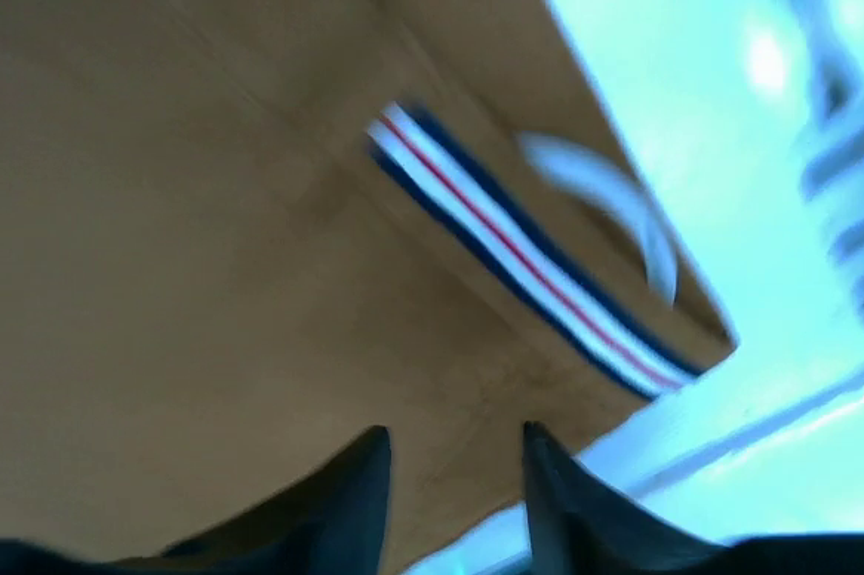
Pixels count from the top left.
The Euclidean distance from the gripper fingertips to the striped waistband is 6.0 cm.
